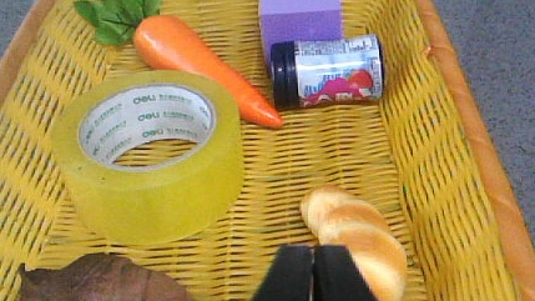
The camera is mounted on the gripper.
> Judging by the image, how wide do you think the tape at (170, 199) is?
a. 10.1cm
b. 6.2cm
a. 10.1cm
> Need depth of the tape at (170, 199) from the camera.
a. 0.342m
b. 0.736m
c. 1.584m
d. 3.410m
a. 0.342m
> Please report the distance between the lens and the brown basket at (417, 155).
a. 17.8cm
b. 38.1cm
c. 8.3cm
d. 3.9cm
b. 38.1cm
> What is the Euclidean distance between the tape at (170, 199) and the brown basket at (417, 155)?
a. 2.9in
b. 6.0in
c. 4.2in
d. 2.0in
b. 6.0in
